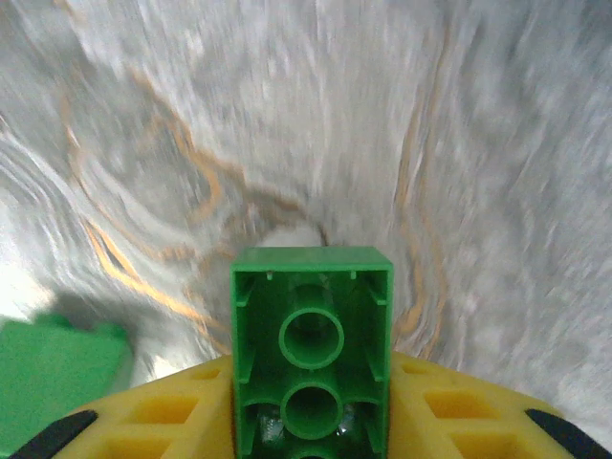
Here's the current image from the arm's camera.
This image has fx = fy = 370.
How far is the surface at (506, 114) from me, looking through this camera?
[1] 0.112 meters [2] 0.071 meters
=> 1
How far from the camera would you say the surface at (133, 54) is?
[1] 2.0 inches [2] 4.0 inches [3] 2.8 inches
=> 2
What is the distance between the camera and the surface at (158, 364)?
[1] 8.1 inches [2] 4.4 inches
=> 2
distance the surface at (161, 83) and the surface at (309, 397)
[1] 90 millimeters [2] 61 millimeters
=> 1
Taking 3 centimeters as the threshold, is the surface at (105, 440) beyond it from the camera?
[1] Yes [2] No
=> 1
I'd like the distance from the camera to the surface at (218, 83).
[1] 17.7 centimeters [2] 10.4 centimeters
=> 2
